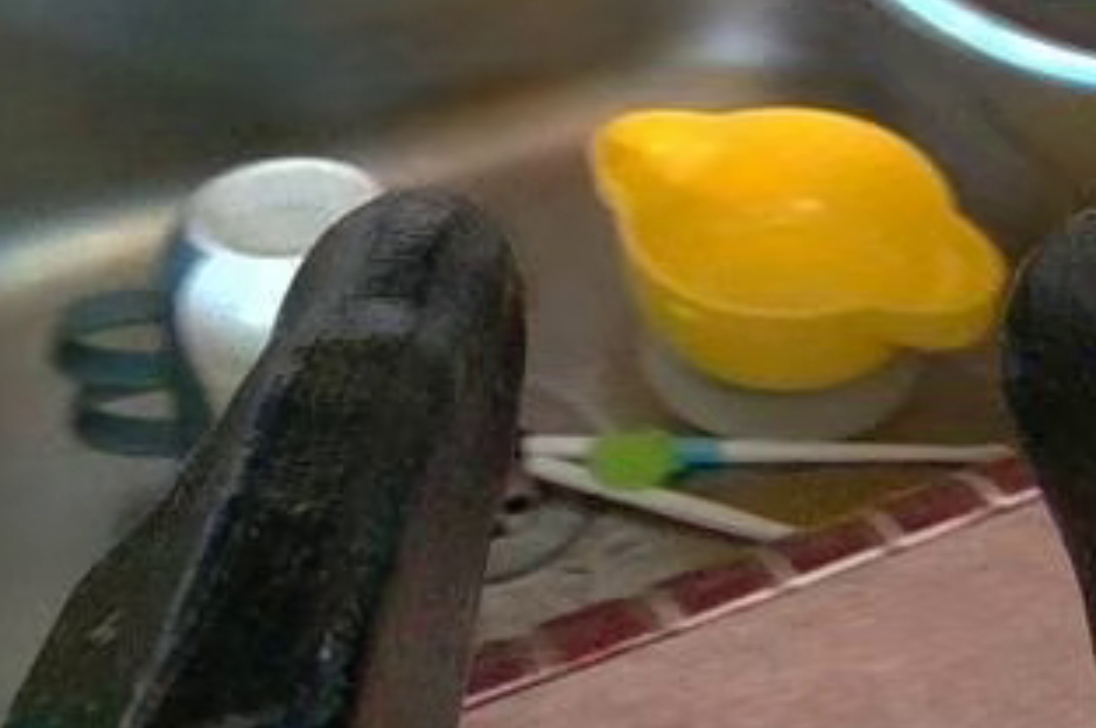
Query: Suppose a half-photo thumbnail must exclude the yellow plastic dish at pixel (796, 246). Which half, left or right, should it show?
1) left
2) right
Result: 1) left
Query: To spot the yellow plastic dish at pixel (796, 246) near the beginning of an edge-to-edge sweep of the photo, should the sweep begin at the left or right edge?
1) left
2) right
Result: 2) right
